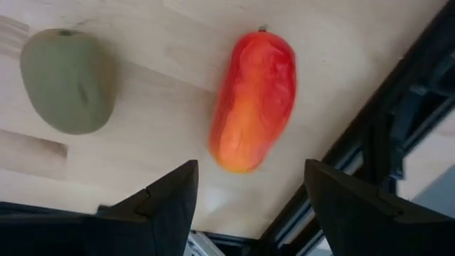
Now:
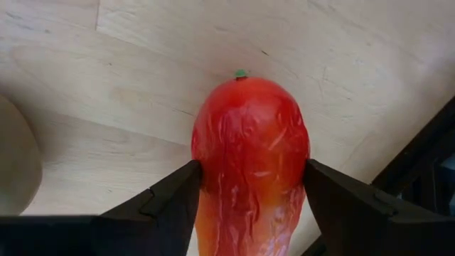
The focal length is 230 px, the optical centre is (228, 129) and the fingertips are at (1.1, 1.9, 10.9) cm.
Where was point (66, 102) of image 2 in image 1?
[134, 52]
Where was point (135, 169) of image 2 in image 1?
[175, 108]
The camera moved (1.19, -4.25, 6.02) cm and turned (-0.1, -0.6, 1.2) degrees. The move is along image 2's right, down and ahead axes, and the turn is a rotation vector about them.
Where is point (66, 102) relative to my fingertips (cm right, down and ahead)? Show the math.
Match in image 1: (134, 52)
Lens distortion: small
With the camera's turn undone = (134, 52) rotated by (0.1, 0.6, -1.2) degrees = (135, 54)
Parallax in x = 135 - 66 = 69 px
Pixels from centre = 135 - 228 = -93 px
Depth = (focal length × move right - pixels from centre × move ahead) / parallax = (230 × 1.19 - (-93) × 6.02) / 69 = (273.7 - (-559.86)) / 69 = 833.56 / 69 = 12.1 cm
Right of the camera = (x - centre x) × depth / focal length = (66 - 228) × 12.1 / 230 = -8.5 cm
Down from the camera = (y - centre y) × depth / focal length = (102 - 129) × 12.1 / 230 = -1.4 cm
From the fingertips = (right, down, depth) - fingertips = (-8.5, -1.4, 12.1) - (1.1, 1.9, 10.9) = (-9.6, -3.3, 1.2) cm
Between the fingers? no
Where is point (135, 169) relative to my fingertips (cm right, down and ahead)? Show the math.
Match in image 1: (175, 108)
Lens distortion: small
With the camera's turn undone = (175, 108) rotated by (0.1, 0.6, -1.2) degrees = (177, 109)
Parallax in y = 109 - 169 = -60 px
Pixels from centre = 109 - 129 = -20 px
Depth = (focal length × move down - pixels from centre × move ahead) / parallax = (230 × (-4.25) - (-20) × 6.02) / (-60) = (-977.5 - (-120.4)) / (-60) = -857.1 / (-60) = 14.3 cm
Right of the camera = (x - centre x) × depth / focal length = (135 - 228) × 14.3 / 230 = -5.8 cm
Down from the camera = (y - centre y) × depth / focal length = (169 - 129) × 14.3 / 230 = 2.5 cm
From the fingertips = (right, down, depth) - fingertips = (-5.8, 2.5, 14.3) - (1.1, 1.9, 10.9) = (-6.9, 0.6, 3.4) cm
Between the fingers? no
